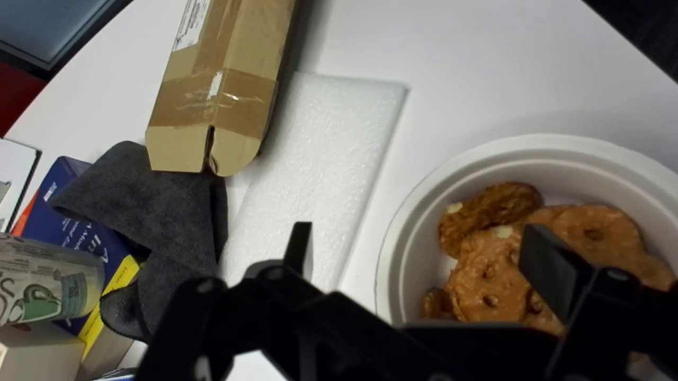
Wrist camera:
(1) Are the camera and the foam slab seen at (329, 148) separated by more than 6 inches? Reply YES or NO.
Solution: YES
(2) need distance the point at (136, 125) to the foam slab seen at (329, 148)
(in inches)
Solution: roughly 11.9 inches
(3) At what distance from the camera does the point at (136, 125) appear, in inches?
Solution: I'd say 19.1 inches.
